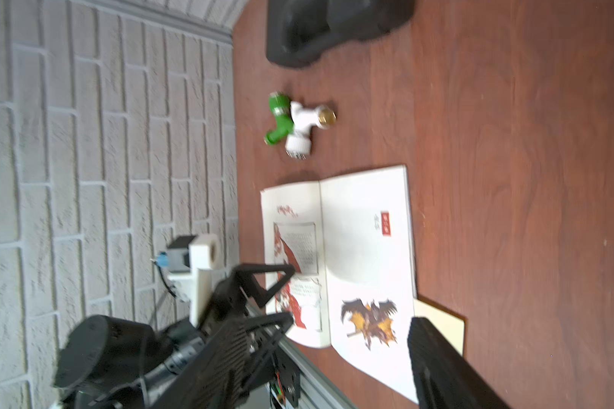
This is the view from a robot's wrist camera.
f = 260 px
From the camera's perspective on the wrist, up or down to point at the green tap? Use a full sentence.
For the fingers to point right at the green tap, the wrist-cam view says move up.
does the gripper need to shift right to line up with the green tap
No
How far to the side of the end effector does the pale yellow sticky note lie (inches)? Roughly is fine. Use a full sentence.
The arm's lateral step to align the jaws with the pale yellow sticky note is 4 in right.
